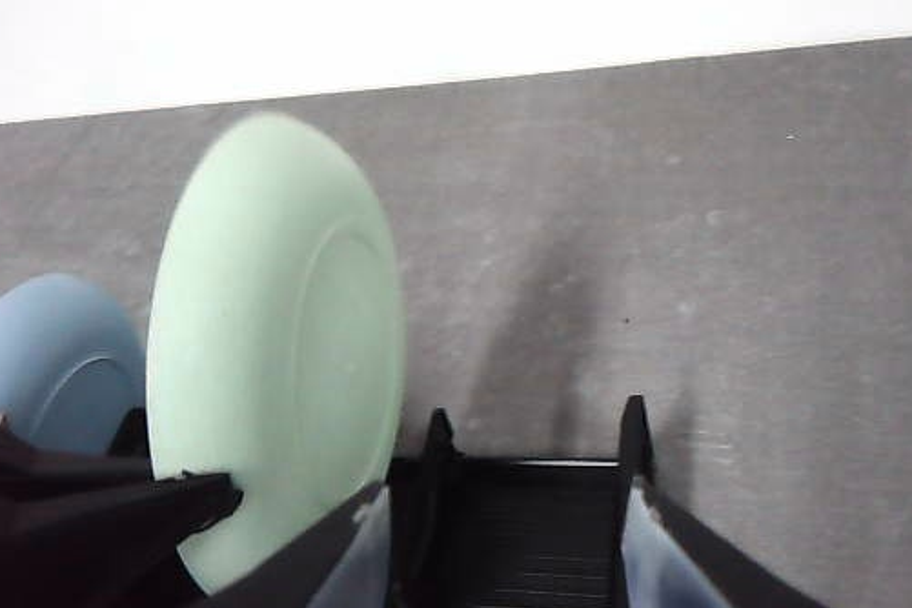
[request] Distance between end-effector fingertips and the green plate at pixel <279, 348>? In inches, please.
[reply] 7.7
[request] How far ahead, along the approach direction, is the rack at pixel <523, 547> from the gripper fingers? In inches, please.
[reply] 11.2
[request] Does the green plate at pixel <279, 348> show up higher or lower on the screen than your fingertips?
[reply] higher
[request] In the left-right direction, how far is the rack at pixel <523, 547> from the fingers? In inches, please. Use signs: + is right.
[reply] 0.3
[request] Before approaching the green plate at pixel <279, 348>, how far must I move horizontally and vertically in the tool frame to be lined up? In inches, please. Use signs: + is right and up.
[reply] -3.3, -1.5
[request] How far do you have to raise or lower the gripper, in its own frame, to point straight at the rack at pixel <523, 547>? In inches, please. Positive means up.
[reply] -8.0
